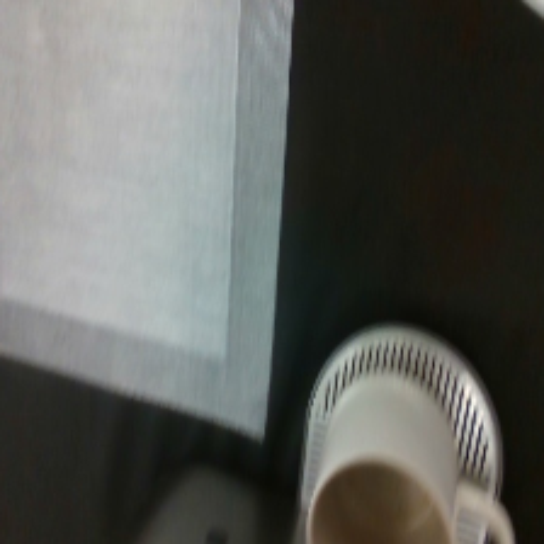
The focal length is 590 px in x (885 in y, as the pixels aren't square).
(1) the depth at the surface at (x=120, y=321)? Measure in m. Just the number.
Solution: 0.539
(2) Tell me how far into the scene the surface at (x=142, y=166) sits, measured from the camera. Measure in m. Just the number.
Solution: 0.502
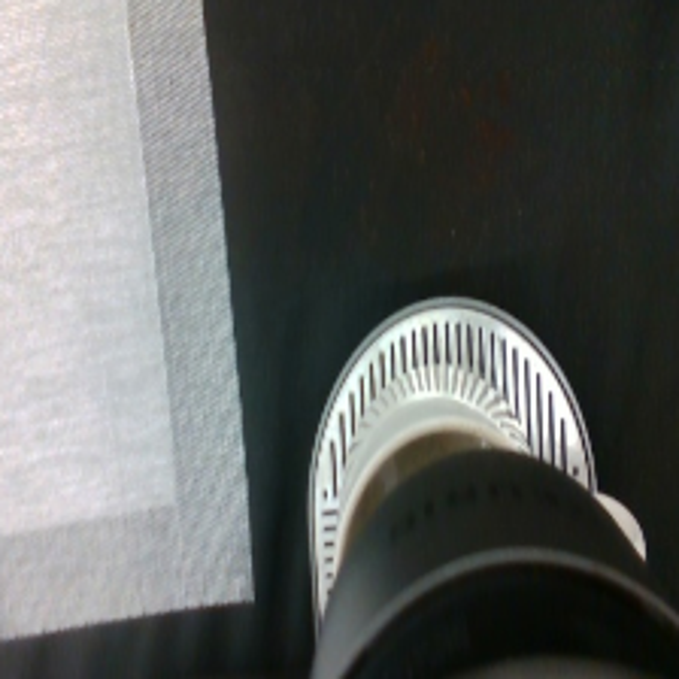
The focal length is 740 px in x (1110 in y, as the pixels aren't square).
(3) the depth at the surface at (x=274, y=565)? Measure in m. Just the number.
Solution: 0.424
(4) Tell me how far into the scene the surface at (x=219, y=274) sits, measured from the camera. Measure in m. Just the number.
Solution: 0.417
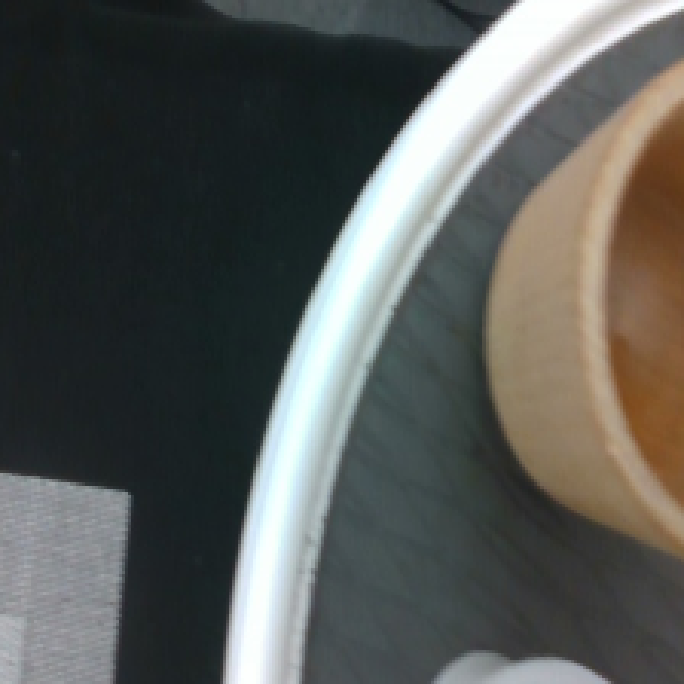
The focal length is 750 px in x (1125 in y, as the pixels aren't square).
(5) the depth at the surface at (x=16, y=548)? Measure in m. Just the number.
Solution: 0.353
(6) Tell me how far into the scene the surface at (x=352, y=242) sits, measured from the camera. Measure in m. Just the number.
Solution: 0.188
